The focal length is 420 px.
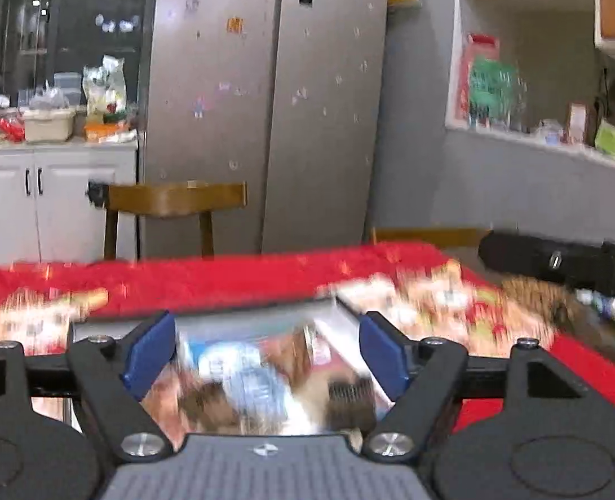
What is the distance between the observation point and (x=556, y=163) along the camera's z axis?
105.9 centimetres

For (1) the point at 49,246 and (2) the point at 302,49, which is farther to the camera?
(1) the point at 49,246

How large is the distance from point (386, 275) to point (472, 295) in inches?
5.83

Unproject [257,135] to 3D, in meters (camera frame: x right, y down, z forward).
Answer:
(-0.177, -0.413, 1.485)

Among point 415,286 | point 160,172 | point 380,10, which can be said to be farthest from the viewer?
point 380,10

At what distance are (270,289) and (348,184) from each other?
1174 mm

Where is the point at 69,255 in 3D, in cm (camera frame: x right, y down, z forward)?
(-105.1, 3.7, 166.1)

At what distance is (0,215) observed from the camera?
57.12 inches

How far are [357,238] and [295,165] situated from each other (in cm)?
45.1

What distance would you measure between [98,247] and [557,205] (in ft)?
5.822

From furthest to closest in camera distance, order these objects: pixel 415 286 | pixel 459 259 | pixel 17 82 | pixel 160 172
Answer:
1. pixel 17 82
2. pixel 160 172
3. pixel 459 259
4. pixel 415 286

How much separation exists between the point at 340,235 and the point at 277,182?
379mm

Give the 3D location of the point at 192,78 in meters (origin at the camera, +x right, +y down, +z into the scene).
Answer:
(-0.385, -0.580, 1.312)

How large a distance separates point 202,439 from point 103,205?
1175 mm

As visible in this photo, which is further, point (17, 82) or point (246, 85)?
point (17, 82)

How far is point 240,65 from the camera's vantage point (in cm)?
136.6

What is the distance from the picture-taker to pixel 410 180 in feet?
5.347

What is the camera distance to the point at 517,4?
1.174 m

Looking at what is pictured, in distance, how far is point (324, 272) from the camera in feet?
2.247

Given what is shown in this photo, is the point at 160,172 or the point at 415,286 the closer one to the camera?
the point at 415,286

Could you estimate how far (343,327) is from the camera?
51.1 centimetres

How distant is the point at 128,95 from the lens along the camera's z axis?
177.1 cm

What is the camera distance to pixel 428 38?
57.00 inches
